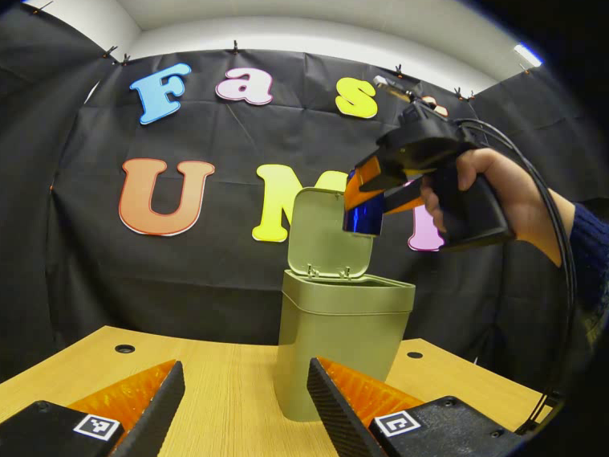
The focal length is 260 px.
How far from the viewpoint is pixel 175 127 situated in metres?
0.755

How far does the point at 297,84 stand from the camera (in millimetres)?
938

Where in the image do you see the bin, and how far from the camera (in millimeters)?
[343,340], 307 millimeters

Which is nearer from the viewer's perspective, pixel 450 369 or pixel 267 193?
pixel 450 369

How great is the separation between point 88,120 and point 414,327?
1.492 metres

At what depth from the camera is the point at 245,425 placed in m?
0.272

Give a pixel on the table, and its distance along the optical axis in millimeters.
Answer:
[219,445], 210 millimeters

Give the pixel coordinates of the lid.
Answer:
[327, 232]

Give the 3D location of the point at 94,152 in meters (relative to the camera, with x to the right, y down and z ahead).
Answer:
(-0.686, -0.333, 0.624)

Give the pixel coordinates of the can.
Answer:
(362, 218)

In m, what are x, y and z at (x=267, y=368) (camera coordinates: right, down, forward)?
(-0.070, 0.353, 0.492)

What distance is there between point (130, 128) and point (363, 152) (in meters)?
0.878

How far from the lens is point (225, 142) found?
2.655ft

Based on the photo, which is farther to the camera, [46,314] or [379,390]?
[46,314]

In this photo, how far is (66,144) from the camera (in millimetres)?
574

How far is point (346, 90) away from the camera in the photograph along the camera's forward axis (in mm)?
976

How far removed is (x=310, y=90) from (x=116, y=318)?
3.945ft

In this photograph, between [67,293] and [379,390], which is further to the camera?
[67,293]

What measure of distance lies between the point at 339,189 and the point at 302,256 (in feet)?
1.568

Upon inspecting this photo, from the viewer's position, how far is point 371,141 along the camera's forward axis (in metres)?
0.996

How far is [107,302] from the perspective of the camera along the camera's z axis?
574mm
